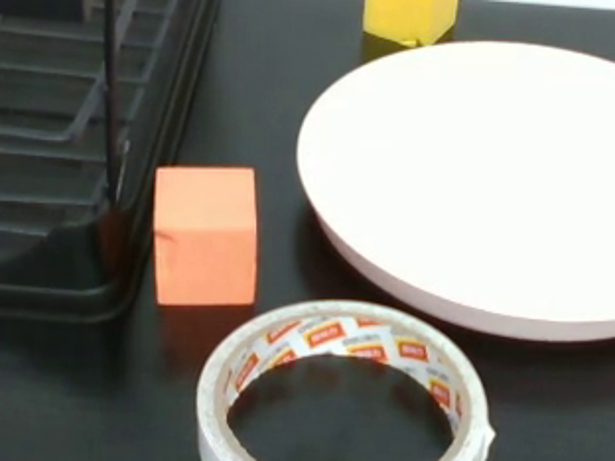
The estimated depth of the tape roll located at <343, 448> from the camera is 39 centimeters.
The estimated depth of the spot at <612, 379> from the camera is 43 centimeters.
The estimated depth of the pale pink plate located at <531, 184> from the camera is 52 centimeters.
The estimated depth of the orange cube located at <205, 237> from the camera is 43 centimeters.
The estimated depth of the spot at <97, 243> from the camera is 43 centimeters.
The estimated depth of the spot at <142, 402> from the camera is 40 centimeters.
From the camera, the spot at <487, 166> is more distant than the spot at <46, 400> by 13 centimeters.
